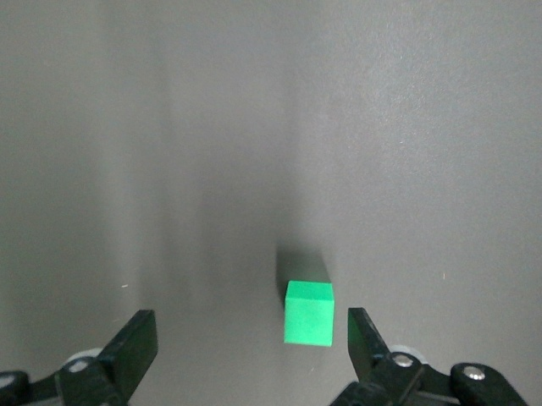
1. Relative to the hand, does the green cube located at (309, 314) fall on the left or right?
Hmm, right.
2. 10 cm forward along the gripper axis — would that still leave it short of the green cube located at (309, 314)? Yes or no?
no
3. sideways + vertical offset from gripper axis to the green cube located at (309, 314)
Shift 3.6 cm to the right and 2.3 cm down.
